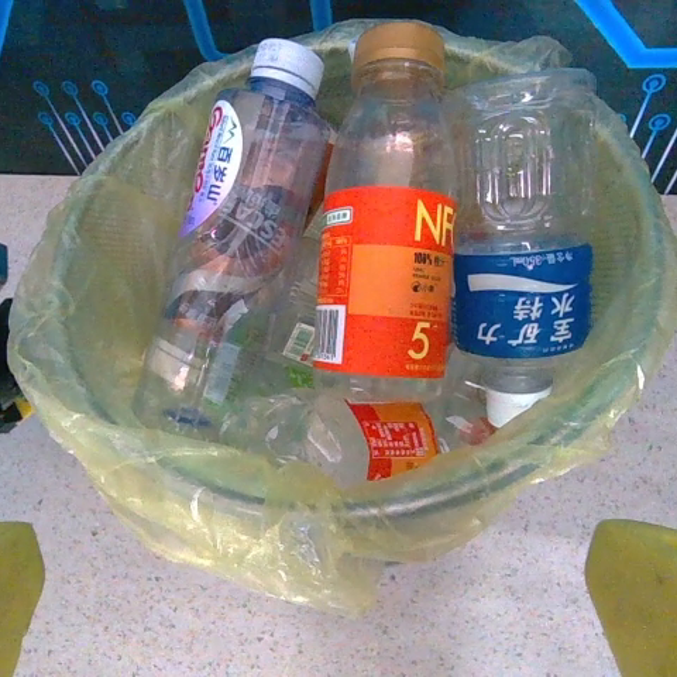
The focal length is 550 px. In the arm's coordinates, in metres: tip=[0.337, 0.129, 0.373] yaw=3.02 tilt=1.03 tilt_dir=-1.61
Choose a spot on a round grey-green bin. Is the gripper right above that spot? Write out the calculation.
Round grey-green bin: at (556, 459)
Spot straight below the gripper: (378, 656)
Gap right in the image ≈ 0.069 m
Gap up in the image ≈ 0.044 m
Image right, in the arm's axes = (cos(yaw), sin(yaw)) = (cos(3.02), sin(3.02)) = (-0.993, 0.121)
Image up, in the arm's axes = (-sin(yaw), cos(yaw)) = (-0.121, -0.993)
Move = gap right × image right + gap up × image up = 0.069 × (-0.993, 0.121) + 0.044 × (-0.121, -0.993) = (-0.074, -0.035) m
New position = tip + move = (0.337, 0.129) + (-0.074, -0.035) = (0.263, 0.094) m
Distance to move = √((-0.074)² + (-0.035)²) = 0.082 m
Lined up (within 0.02 m)? 0.082 ≥ 0.02, so no
